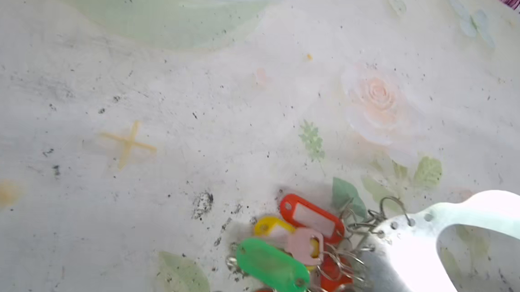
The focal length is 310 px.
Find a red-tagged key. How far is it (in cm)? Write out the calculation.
Pixel: (302, 215)
Edges: (281, 202), (343, 236)
Size in pixels = sqrt((343 - 281)^2 + (236 - 202)^2) = 71 px
Real size ≈ 5.6 cm
Distance = focal length * real size / size in pixels = 310 * 5.6 / 71 = 24.5 cm
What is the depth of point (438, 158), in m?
0.335
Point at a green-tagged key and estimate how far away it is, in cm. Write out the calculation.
Pixel: (263, 260)
Edges: (238, 246), (307, 288)
Size in pixels = sqrt((307 - 238)^2 + (288 - 246)^2) = 81 px
Real size ≈ 4.9 cm
Distance = focal length * real size / size in pixels = 310 * 4.9 / 81 = 18.8 cm
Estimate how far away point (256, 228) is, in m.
0.212
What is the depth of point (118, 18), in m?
0.222
